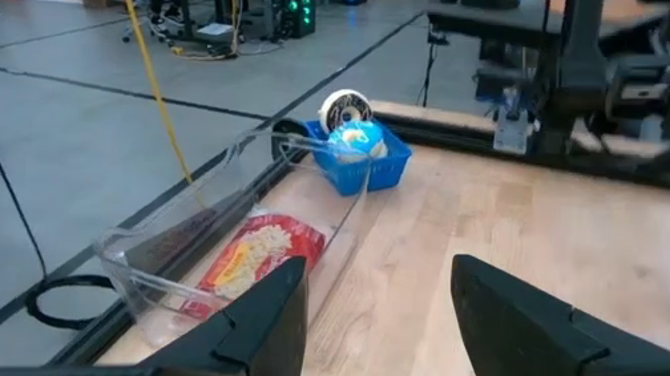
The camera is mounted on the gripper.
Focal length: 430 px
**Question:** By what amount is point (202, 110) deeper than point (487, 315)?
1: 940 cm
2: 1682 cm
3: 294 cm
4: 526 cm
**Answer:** 3

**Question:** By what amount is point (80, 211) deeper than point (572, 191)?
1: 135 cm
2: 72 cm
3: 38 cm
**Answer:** 1

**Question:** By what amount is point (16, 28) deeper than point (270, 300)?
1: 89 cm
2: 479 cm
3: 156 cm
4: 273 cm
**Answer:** 2

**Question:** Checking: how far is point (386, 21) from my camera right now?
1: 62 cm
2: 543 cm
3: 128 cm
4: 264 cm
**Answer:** 2

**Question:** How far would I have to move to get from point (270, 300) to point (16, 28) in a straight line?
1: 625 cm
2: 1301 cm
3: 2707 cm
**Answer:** 1

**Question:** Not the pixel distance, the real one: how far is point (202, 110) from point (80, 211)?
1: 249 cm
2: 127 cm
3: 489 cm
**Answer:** 2

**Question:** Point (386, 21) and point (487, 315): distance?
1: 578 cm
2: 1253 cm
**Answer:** 1

